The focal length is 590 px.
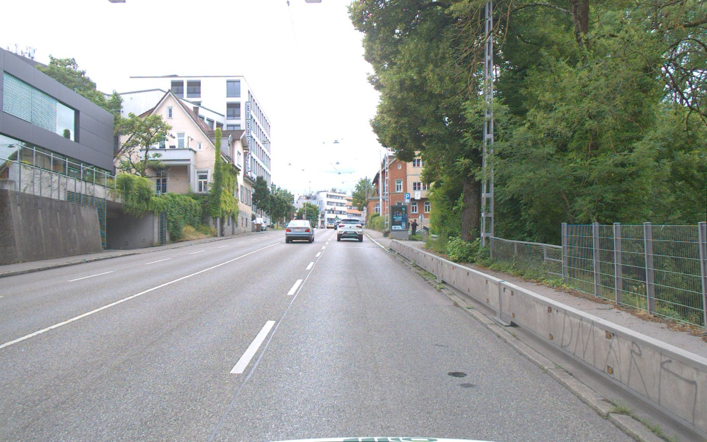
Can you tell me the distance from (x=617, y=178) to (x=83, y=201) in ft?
81.3

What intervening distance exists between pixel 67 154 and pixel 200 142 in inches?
800

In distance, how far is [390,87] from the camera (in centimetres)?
1914

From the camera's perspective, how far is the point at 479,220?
68.4 ft

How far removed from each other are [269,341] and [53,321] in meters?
3.83

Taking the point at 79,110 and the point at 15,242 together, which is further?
the point at 79,110

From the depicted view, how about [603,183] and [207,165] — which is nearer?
[603,183]

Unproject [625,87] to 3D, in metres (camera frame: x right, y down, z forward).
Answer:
(6.92, -3.23, 15.49)

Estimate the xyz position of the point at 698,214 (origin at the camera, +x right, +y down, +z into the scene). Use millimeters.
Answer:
(11306, -92, 19800)

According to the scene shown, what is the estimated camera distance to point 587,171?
48.8ft

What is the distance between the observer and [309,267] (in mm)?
18530

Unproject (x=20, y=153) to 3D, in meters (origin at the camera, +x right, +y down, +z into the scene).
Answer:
(-13.56, -2.46, 23.79)

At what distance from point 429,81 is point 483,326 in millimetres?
12151

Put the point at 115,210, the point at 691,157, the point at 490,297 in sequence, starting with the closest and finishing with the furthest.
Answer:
the point at 490,297, the point at 691,157, the point at 115,210

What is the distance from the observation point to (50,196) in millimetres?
26330

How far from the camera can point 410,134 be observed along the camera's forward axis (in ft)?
75.2

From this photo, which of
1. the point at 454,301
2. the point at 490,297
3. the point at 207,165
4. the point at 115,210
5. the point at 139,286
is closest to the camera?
the point at 490,297

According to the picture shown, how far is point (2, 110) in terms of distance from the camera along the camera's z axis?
3133 cm

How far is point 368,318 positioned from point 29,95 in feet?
107

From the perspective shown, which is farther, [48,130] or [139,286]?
[48,130]

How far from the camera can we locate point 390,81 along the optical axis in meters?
19.0

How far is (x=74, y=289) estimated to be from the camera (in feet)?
43.2

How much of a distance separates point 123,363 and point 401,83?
15058 millimetres
